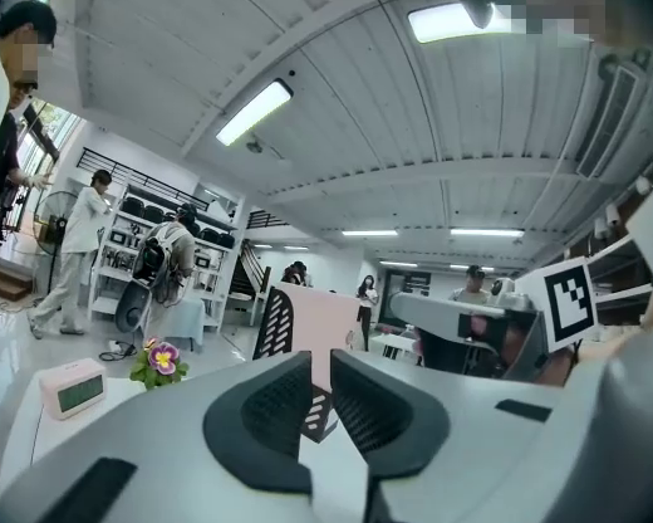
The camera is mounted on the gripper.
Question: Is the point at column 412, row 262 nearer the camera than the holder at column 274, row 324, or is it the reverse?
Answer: The holder at column 274, row 324, I think.

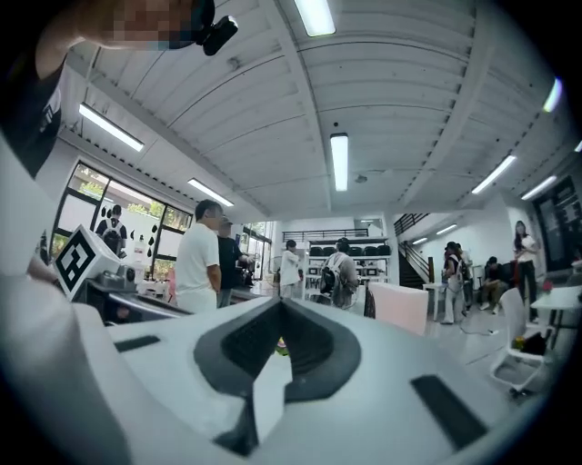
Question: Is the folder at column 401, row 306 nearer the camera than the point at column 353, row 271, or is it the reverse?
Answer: The folder at column 401, row 306, I think.

